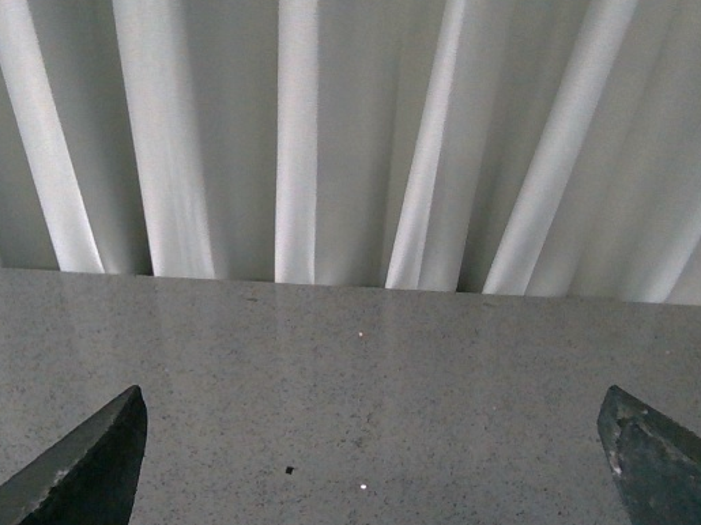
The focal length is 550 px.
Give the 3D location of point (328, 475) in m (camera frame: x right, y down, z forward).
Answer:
(-0.017, 0.168, 0.419)

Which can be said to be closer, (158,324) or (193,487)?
(193,487)

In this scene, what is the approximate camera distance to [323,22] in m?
0.500

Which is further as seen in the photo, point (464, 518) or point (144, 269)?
point (144, 269)

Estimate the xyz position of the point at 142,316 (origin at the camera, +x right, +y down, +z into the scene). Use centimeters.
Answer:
(-23.3, 6.0, 59.2)

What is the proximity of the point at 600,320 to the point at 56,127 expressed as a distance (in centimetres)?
63.5

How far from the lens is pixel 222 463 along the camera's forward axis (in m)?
0.419

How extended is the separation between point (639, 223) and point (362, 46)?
38.1cm

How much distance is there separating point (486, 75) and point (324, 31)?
157 millimetres

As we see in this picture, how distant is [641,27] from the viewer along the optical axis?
0.511m

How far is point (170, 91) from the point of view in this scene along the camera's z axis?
0.529 metres

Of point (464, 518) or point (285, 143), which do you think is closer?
point (464, 518)

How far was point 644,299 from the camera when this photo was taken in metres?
0.687

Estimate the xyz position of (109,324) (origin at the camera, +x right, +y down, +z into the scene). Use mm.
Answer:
(-264, 67, 575)

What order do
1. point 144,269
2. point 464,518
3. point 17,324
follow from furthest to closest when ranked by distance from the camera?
point 144,269 → point 17,324 → point 464,518

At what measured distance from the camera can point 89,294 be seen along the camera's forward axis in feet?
2.050

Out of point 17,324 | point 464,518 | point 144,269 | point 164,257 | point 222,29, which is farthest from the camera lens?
point 144,269

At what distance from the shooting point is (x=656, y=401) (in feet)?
1.715

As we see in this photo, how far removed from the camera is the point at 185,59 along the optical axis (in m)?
0.517

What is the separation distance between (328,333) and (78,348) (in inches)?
10.23

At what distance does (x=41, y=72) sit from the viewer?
0.513m

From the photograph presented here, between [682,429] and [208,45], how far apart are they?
21.10 inches

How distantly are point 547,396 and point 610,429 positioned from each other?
1.491 ft
